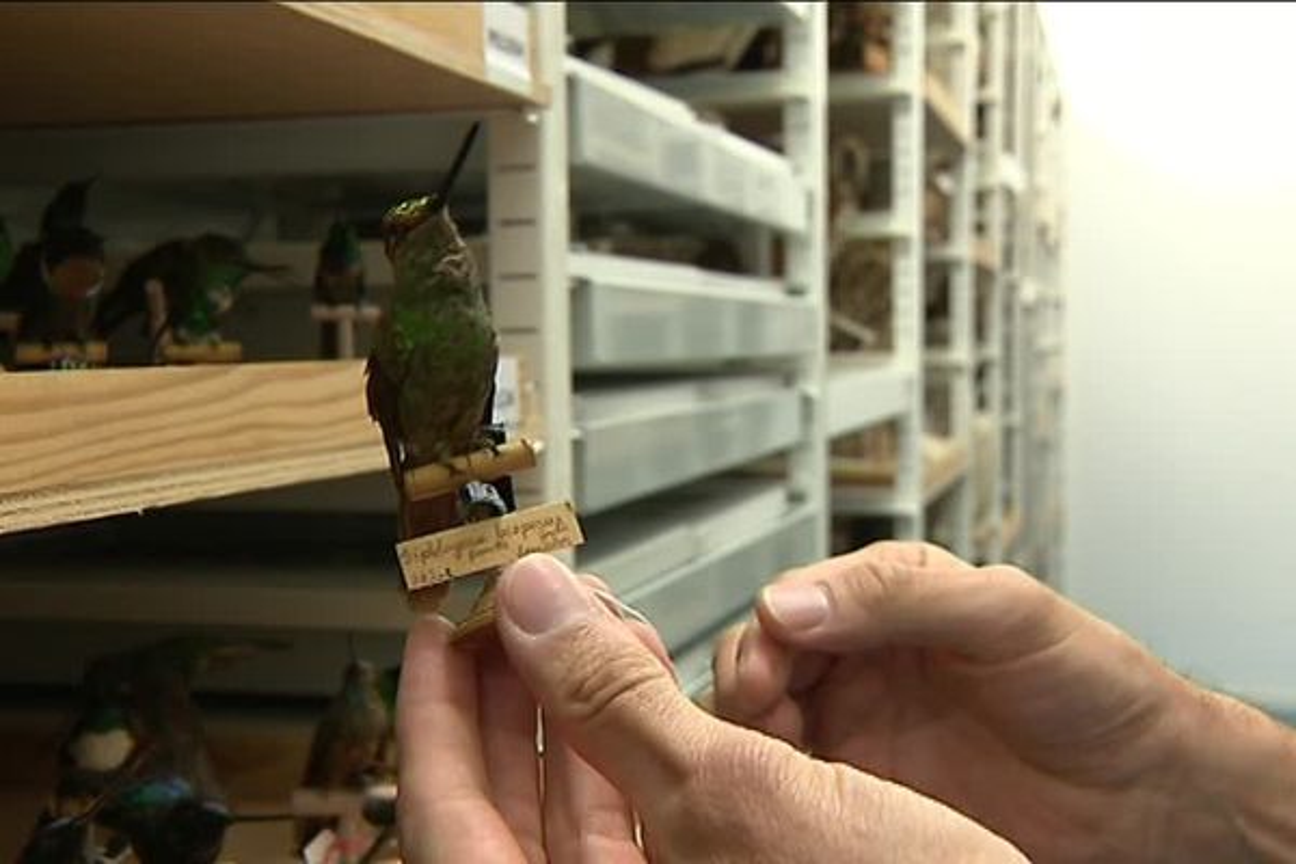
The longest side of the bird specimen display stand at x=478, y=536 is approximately 0.05 m.
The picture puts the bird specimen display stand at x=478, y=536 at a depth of 0.60 m.
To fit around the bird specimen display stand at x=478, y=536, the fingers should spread 0.03 m.
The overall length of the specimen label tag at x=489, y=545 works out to 0.04 m.
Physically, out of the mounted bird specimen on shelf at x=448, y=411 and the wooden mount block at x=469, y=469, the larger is the mounted bird specimen on shelf.
